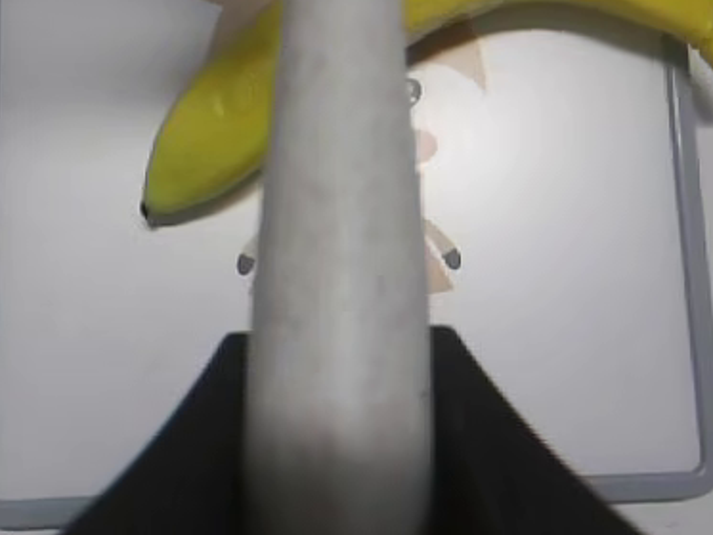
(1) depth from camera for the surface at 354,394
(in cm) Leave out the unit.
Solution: 8.8
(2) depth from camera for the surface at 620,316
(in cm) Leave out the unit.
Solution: 28.4
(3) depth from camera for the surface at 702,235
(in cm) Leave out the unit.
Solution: 28.7
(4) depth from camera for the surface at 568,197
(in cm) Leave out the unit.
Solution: 28.7
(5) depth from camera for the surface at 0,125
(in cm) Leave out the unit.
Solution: 28.5
